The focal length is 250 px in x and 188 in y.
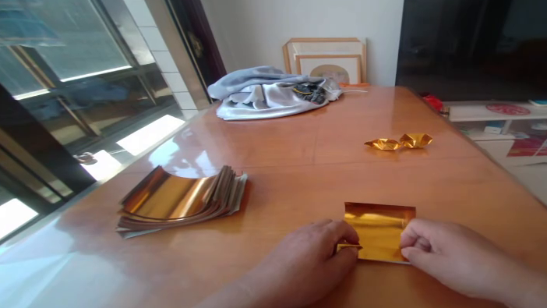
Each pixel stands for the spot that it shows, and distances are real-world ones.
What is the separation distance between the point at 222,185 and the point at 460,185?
0.415m

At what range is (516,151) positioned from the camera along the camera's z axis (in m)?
1.303

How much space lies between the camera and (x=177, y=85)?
1597 mm

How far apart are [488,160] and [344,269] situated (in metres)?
0.437

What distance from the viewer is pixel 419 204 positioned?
37.1 cm

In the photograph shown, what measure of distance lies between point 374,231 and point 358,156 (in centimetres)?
24.3

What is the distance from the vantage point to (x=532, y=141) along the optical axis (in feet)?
4.579

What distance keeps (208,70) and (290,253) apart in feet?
4.496

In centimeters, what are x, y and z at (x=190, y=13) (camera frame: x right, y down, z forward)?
(-34.4, -82.6, 121.0)

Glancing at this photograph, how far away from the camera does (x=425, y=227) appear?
26.0 centimetres

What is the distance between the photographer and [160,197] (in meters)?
0.462

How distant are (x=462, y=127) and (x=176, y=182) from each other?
1.483 meters

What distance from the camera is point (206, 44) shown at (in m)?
1.317

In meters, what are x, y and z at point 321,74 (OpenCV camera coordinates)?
(0.281, -0.634, 1.440)

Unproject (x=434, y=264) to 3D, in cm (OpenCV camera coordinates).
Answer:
(16.0, 15.1, 22.7)

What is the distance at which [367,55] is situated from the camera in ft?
4.313

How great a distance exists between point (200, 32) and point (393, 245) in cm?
139.9

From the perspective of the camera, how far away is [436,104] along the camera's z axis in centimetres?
116.3
